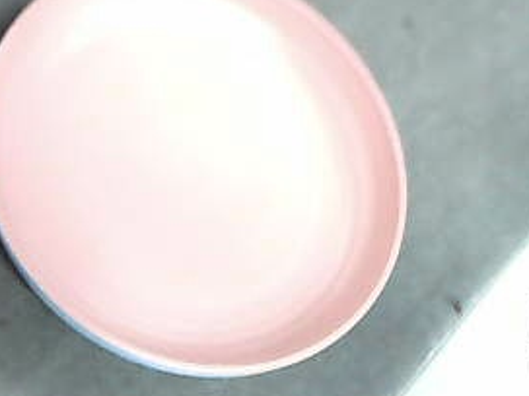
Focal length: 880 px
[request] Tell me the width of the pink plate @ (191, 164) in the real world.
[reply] roughly 20 cm
